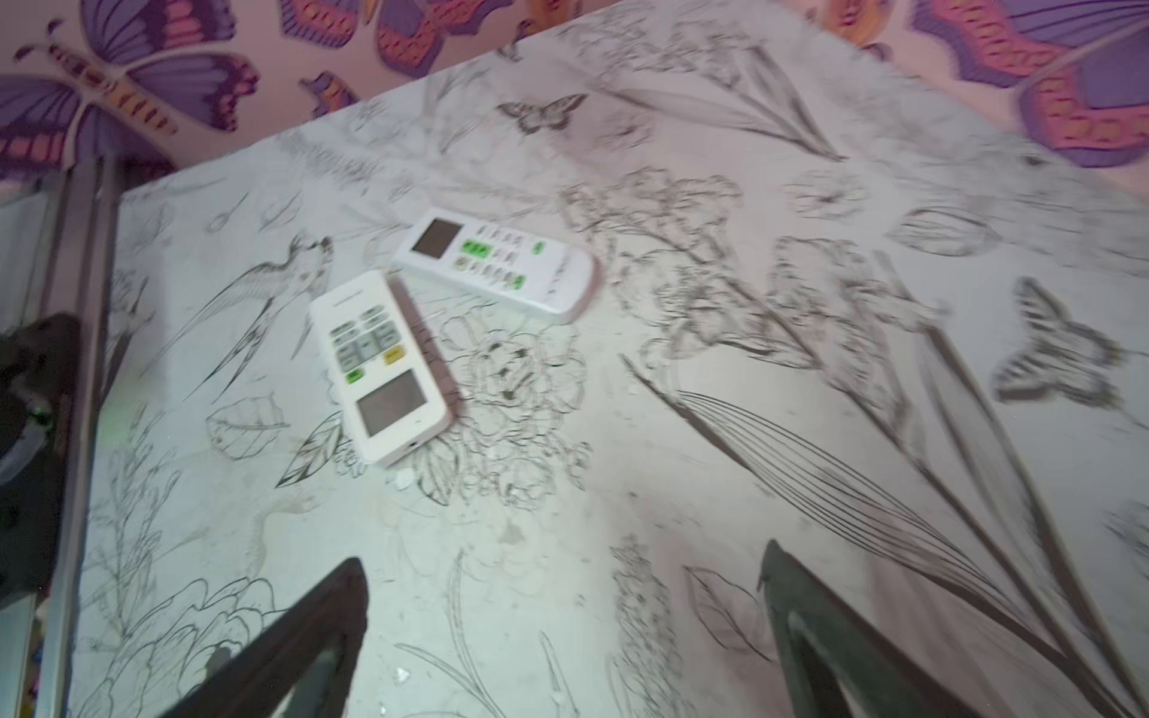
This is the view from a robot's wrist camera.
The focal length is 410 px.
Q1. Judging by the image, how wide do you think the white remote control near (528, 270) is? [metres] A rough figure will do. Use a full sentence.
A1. The white remote control near (528, 270) is approximately 0.05 m in width.

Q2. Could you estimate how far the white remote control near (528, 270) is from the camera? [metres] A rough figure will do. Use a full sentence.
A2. From the viewpoint of this photo, the white remote control near (528, 270) is 0.28 m away.

